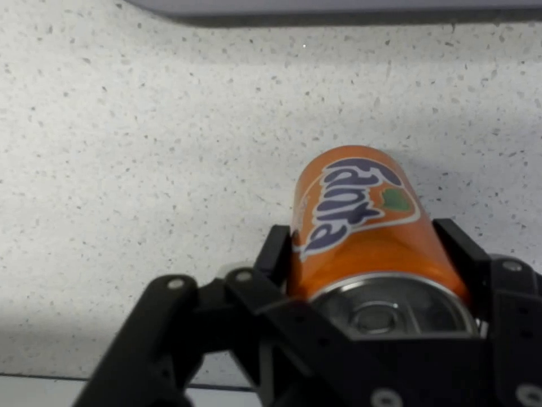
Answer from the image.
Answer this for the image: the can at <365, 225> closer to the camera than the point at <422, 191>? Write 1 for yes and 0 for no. 1
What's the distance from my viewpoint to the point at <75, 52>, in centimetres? That's 20.6 cm.
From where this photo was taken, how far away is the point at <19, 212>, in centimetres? The point at <19, 212> sits about 25.8 cm away.
